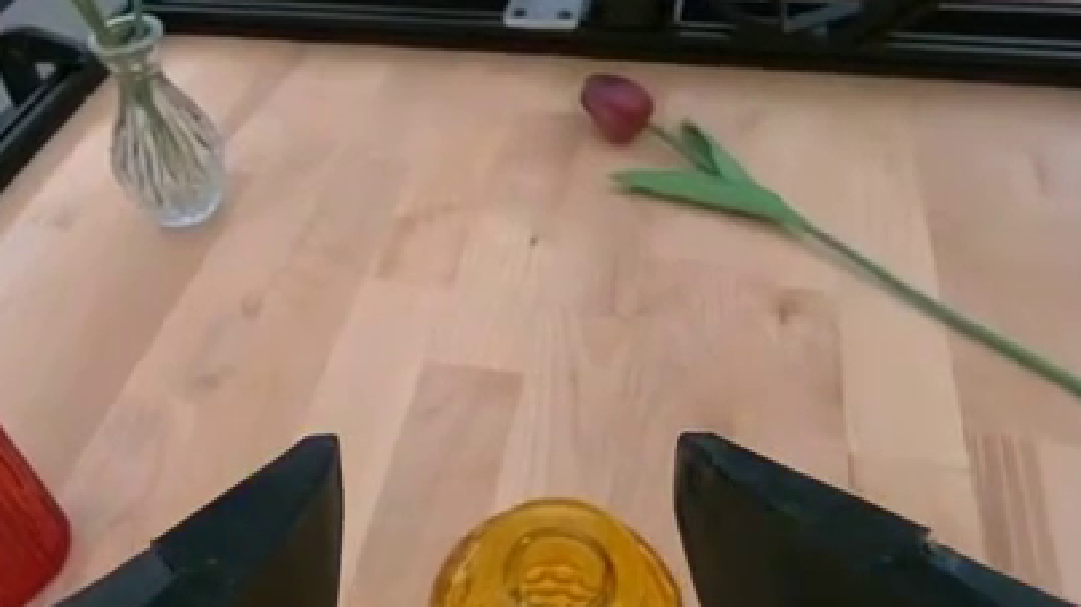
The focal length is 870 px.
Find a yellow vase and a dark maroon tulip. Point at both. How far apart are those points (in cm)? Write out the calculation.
Yellow vase: pixel (555, 592), depth ≈ 22.9 cm
Dark maroon tulip: pixel (619, 105), depth ≈ 50.9 cm
Difference across the image ≈ 21.9 cm
Depth difference = 50.9 − 22.9 = 28.0 cm
Total distance = √(difference across the image² + depth difference²) = √(21.9² + 28.0²) = 35.5 cm
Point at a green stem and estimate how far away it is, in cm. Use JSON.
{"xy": [1004, 346], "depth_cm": 39.0}
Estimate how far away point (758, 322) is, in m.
0.416
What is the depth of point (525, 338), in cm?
42.2
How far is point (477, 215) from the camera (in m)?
0.490
